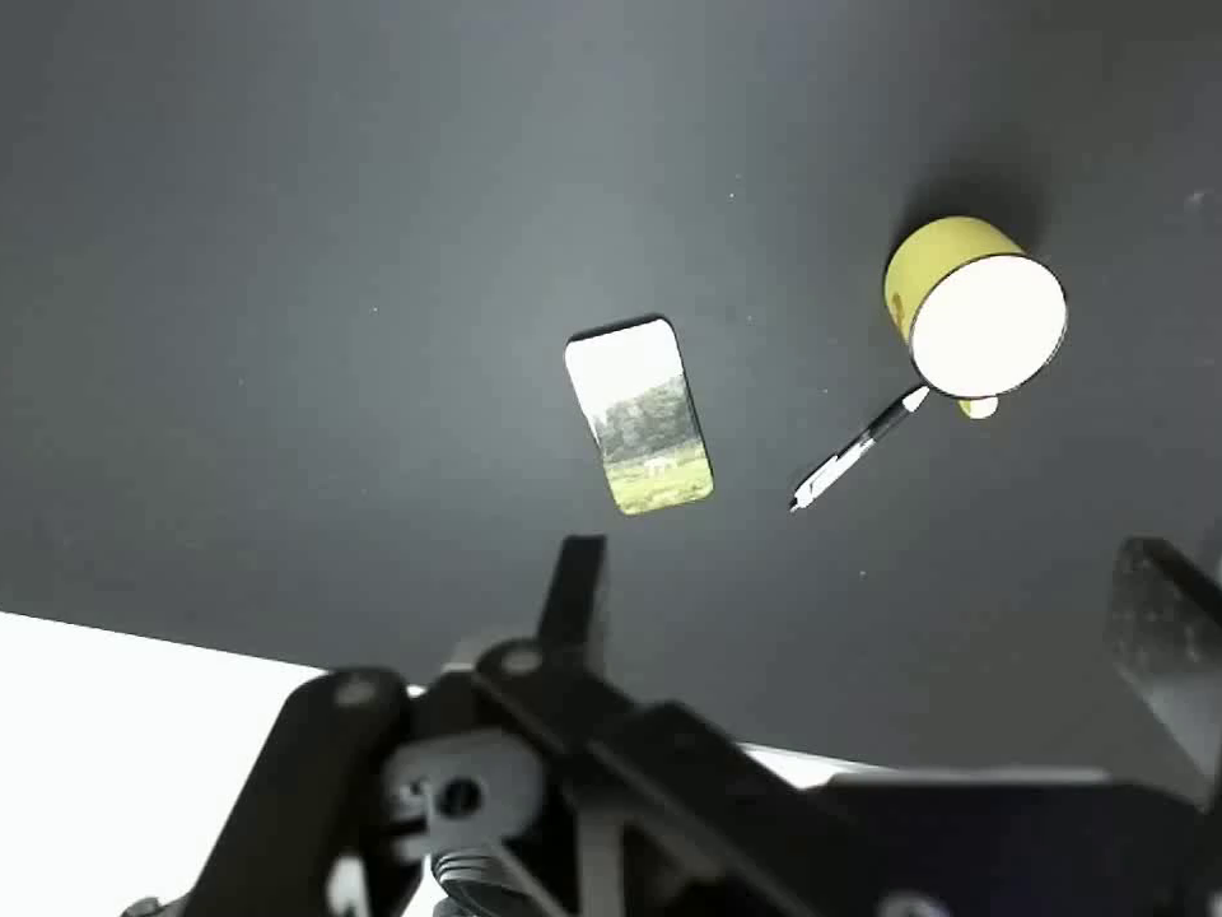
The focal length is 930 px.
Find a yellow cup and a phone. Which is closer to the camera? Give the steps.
Yellow cup: at (970, 294), depth ≈ 54.4 cm
Phone: at (625, 367), depth ≈ 64.3 cm
Comparison: 54.4 < 64.3
Answer: yellow cup
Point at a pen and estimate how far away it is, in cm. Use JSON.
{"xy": [896, 412], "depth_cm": 68.3}
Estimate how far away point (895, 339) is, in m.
0.657
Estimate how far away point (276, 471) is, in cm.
67.9
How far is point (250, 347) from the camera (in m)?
0.624
